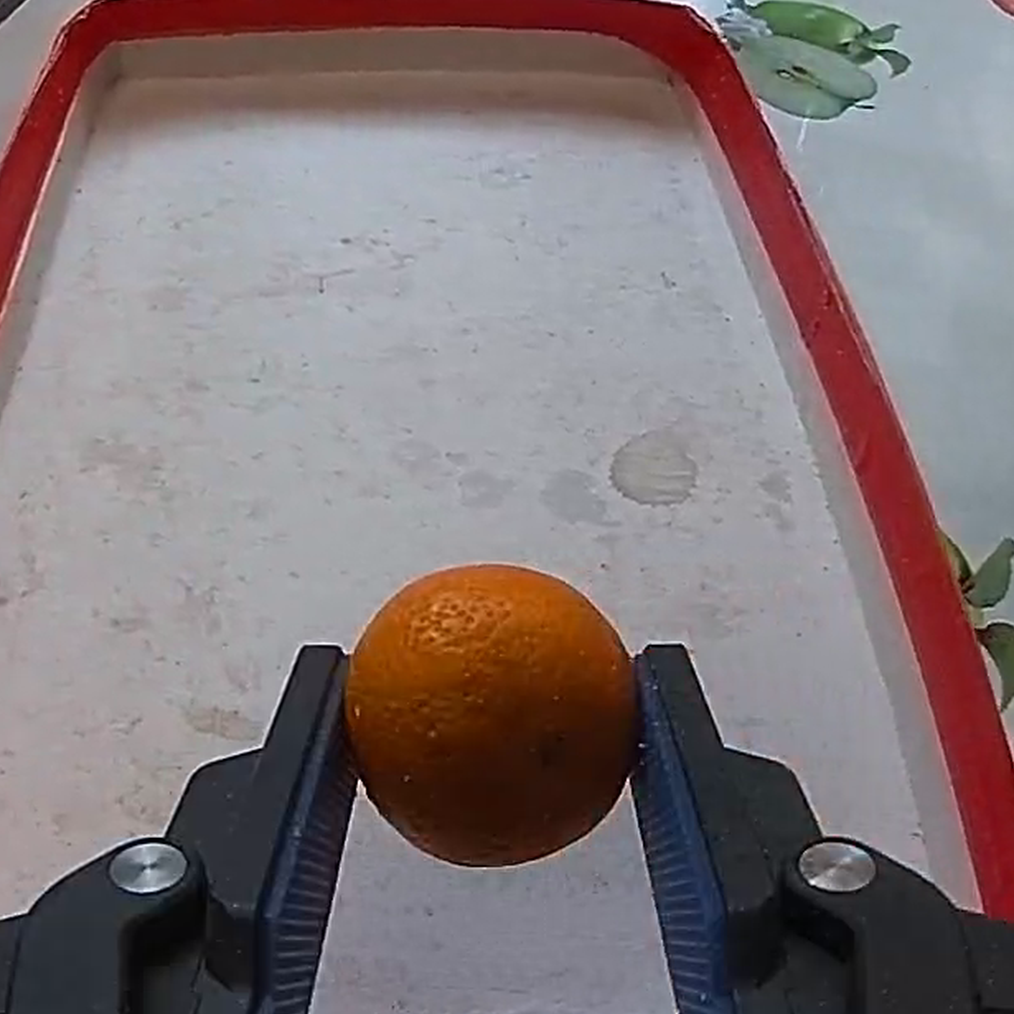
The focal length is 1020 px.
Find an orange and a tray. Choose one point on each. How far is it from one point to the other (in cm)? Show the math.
Orange: at (488, 688), depth ≈ 10.2 cm
Tray: at (323, 294), depth ≈ 25.5 cm
Gap in the image plane ≈ 7.2 cm
Depth gap = 25.5 − 10.2 = 15.3 cm
Straight-line distance = √(gap in the image plane² + depth gap²) = √(7.2² + 15.3²) = 16.9 cm
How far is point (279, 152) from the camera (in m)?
0.29
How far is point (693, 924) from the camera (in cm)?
8.1
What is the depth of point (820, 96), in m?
0.34
